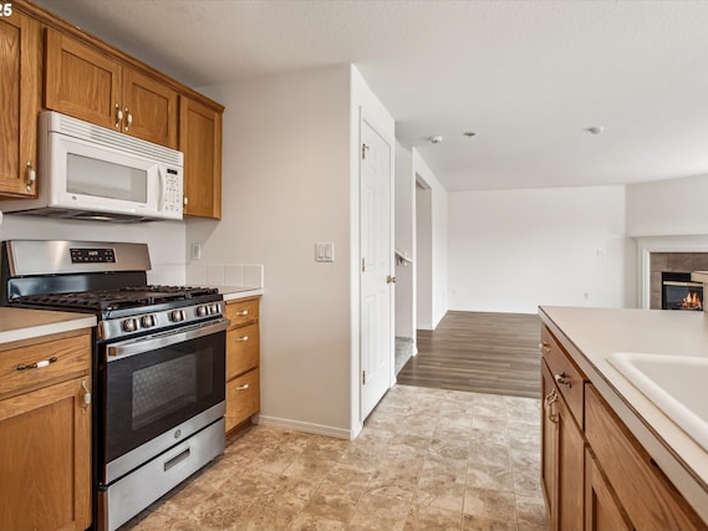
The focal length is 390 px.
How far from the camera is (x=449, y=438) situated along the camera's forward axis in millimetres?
2391

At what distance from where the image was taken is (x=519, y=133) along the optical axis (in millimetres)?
3875

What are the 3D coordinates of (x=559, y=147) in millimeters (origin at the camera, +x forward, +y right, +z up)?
(4382, 2278, 1311)

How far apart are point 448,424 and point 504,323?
4027 millimetres

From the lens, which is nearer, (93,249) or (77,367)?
(77,367)

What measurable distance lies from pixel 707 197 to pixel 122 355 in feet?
26.1

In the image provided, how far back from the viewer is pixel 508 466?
2.07 meters

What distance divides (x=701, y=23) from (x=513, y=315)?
18.4 feet

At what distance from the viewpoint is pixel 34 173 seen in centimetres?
163

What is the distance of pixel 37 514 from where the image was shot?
132 cm

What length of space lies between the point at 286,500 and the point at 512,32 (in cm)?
257

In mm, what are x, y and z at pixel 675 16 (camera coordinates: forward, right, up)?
(1926, 1565, 1213)

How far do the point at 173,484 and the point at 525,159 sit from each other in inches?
195

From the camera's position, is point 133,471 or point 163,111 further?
point 163,111

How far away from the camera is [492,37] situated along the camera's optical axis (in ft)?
6.95

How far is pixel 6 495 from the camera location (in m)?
1.24

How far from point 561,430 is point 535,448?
1214 millimetres

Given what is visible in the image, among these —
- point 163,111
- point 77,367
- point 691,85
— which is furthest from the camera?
point 691,85

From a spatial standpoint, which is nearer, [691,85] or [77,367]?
[77,367]

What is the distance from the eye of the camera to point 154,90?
2172mm

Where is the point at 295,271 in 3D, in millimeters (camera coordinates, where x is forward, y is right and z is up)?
(2494, -369, -39)

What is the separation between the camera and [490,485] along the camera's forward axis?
6.25 feet

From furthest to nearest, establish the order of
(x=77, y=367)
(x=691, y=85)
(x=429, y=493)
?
(x=691, y=85) > (x=429, y=493) > (x=77, y=367)
